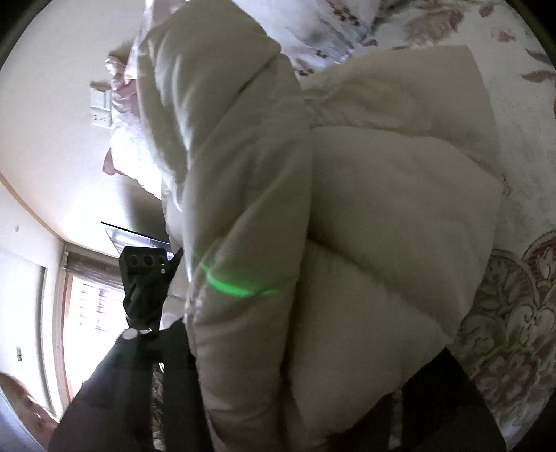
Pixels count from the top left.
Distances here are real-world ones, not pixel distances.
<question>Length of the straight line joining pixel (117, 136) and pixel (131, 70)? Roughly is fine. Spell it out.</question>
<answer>Twenty-five centimetres</answer>
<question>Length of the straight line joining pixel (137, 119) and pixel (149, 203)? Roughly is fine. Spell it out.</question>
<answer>Sixty centimetres</answer>
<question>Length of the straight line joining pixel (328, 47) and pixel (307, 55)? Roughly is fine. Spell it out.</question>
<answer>Three centimetres</answer>
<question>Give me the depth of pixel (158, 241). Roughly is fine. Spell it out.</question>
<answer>One hundred six centimetres</answer>
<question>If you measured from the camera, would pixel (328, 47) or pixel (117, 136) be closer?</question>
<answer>Pixel (328, 47)</answer>
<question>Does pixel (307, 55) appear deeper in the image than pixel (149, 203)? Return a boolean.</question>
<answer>False</answer>
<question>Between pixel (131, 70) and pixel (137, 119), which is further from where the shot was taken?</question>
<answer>Pixel (137, 119)</answer>
